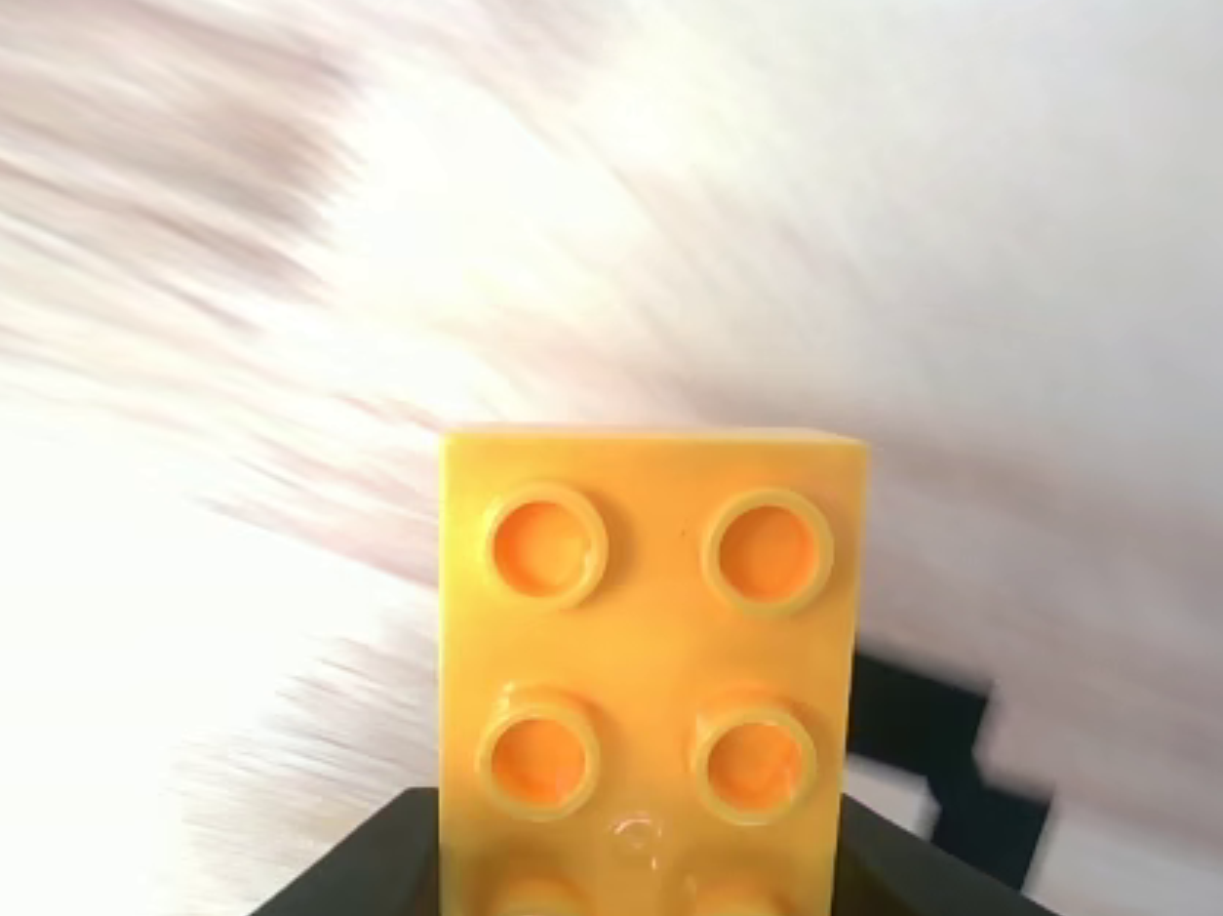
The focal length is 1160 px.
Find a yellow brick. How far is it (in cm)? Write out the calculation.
Position in the image: (648, 812)
Edges: (441, 806), (839, 815)
Span in pixels = √((839 - 441)² + (815 - 806)²) = 398 px
Physical span ≈ 3.3 cm
Depth = focal length · physical span / span in pixels = 1160 · 3.3 / 398 = 9.6 cm
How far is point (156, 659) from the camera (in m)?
0.195
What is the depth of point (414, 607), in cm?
19.2
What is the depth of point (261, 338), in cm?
19.2
